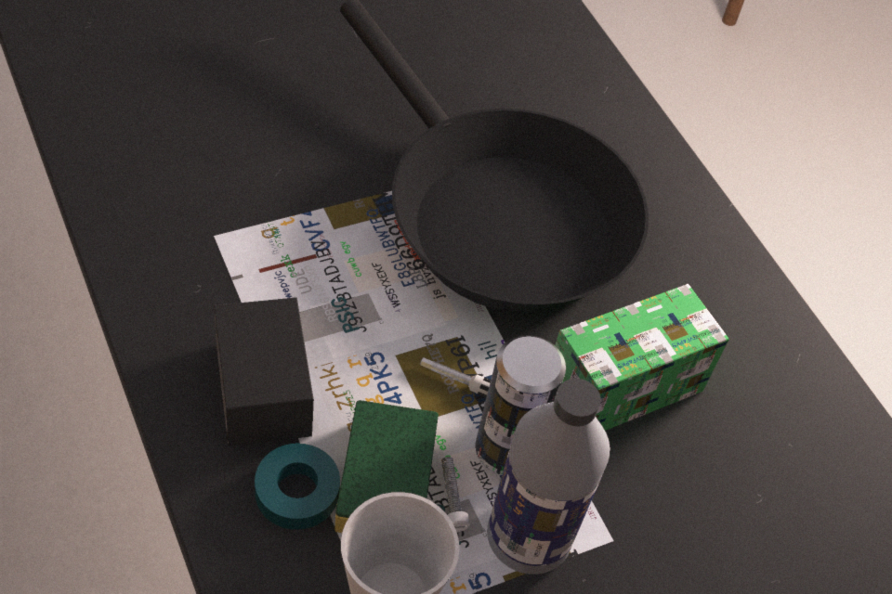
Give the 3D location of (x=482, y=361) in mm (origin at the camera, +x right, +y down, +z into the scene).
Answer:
(32, 57, 1101)

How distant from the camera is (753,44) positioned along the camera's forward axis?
2.39m

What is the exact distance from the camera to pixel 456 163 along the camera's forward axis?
4.042 ft

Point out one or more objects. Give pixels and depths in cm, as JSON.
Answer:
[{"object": "sponge", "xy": [386, 455], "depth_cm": 99.5}]

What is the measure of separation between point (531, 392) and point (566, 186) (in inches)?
14.04

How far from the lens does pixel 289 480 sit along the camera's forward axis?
3.318ft

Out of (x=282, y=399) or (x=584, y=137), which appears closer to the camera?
(x=282, y=399)

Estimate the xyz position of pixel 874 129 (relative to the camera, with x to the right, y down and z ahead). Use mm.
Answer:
(780, -305, 2282)

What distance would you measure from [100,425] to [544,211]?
2.717 feet

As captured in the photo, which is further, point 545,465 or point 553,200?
point 553,200

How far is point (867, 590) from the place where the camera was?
1008 millimetres

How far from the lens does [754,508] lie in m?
1.04

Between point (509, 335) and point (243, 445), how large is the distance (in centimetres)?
25.7

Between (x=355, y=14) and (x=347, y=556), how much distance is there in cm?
59.0

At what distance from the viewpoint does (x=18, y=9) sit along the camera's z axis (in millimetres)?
1306

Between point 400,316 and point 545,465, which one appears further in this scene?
point 400,316

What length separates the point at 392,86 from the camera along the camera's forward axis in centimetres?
129.7

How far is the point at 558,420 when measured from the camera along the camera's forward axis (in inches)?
33.55
